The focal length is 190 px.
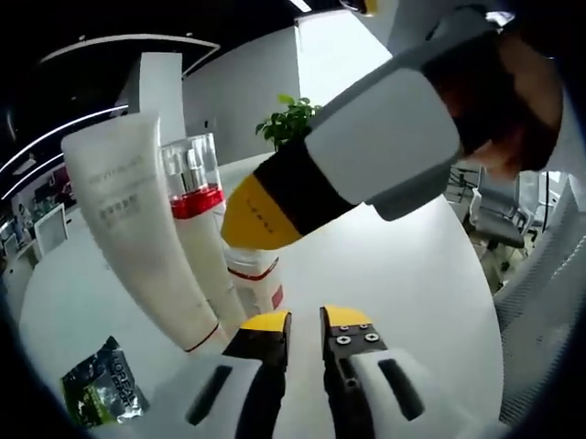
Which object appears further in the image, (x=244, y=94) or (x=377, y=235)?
(x=244, y=94)

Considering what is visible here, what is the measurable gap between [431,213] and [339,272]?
0.269m

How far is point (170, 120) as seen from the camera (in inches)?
82.81

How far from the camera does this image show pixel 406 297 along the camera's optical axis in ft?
0.555

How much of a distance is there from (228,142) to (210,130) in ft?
1.694

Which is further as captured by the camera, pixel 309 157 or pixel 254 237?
pixel 254 237

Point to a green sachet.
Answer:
(101, 393)

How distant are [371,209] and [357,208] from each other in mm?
29

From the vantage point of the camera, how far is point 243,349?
66 millimetres

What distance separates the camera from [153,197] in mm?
80

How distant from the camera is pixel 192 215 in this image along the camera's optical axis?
4.14 inches

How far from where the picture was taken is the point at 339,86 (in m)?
1.929

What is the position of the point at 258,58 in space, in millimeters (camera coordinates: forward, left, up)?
(2100, 567, 2418)

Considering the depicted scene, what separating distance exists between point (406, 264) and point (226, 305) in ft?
0.699

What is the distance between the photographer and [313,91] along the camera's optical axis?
209.0 cm

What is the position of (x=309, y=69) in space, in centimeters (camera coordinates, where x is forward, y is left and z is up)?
(196.6, -16.4, 197.2)

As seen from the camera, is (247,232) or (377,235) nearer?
(247,232)

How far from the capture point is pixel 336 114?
0.034m

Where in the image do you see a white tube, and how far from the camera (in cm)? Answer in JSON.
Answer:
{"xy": [137, 229], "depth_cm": 7.2}
